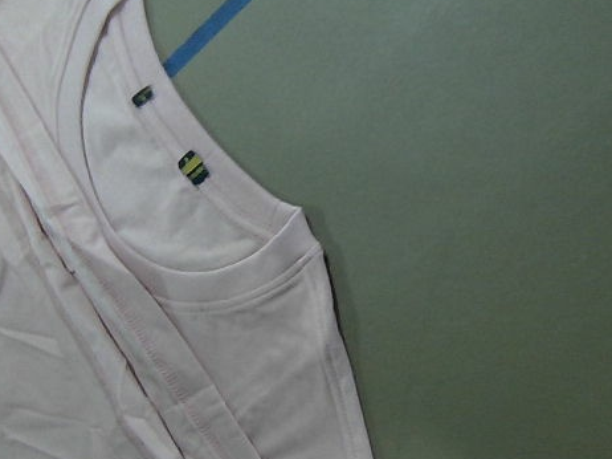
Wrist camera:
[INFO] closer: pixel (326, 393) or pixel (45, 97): pixel (326, 393)
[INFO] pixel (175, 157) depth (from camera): 33 cm
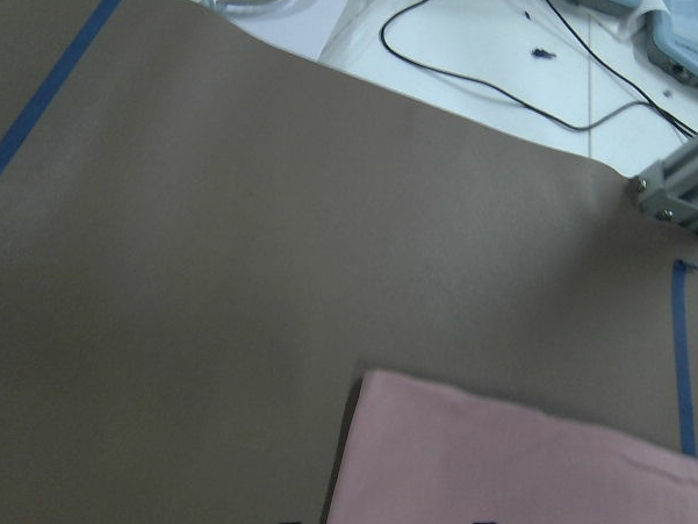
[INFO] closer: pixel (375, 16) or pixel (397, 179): pixel (397, 179)
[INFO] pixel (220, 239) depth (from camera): 28 cm
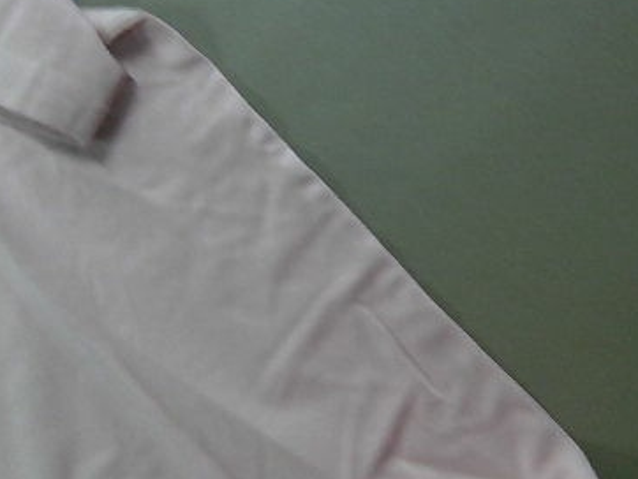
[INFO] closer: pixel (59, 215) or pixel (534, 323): pixel (534, 323)
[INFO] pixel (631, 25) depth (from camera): 28 cm
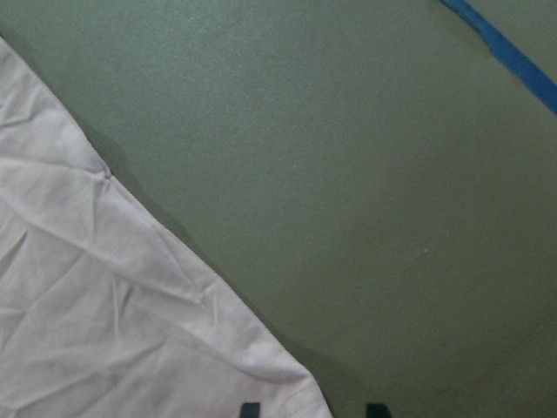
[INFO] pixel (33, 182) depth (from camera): 19 cm
